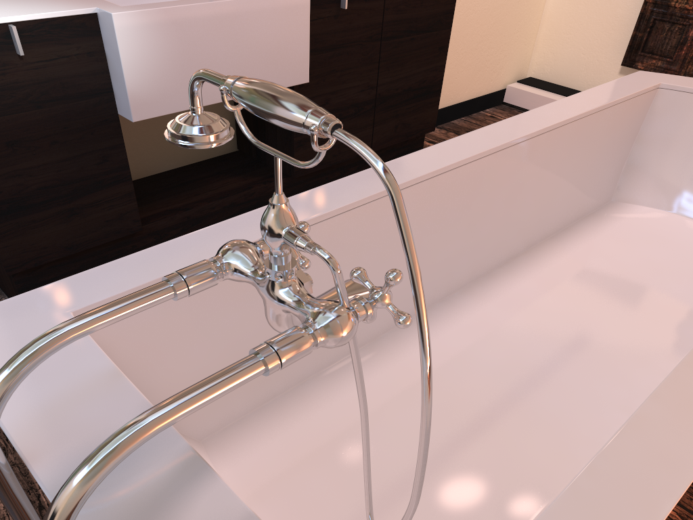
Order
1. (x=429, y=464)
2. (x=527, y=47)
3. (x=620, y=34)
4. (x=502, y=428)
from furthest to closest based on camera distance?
(x=527, y=47)
(x=620, y=34)
(x=502, y=428)
(x=429, y=464)

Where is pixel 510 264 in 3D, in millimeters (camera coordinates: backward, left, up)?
(-1670, -457, 55)

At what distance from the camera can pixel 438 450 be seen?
1.14 meters

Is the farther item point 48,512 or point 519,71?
point 519,71

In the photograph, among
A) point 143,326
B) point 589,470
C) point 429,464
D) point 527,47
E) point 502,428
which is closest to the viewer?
point 589,470

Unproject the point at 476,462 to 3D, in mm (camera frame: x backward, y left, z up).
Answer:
(-1126, -245, -334)

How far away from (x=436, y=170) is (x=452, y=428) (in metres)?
0.53

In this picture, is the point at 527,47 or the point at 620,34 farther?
the point at 527,47

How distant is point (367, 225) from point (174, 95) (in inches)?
31.3

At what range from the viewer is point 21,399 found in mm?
700

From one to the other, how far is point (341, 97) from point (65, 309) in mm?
1600

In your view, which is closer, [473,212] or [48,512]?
[48,512]

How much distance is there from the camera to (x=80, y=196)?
1.69 metres

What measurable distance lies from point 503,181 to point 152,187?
1264mm

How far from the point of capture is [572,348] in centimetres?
139

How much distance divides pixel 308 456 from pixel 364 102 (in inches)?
62.0

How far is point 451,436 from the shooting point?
1.17 meters

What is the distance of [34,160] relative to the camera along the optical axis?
1.55 meters

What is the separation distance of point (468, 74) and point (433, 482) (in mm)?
2763

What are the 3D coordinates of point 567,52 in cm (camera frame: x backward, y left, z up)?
(-353, -130, 136)

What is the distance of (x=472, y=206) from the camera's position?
145 cm

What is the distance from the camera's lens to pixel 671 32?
9.94ft

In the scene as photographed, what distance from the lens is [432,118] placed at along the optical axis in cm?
267
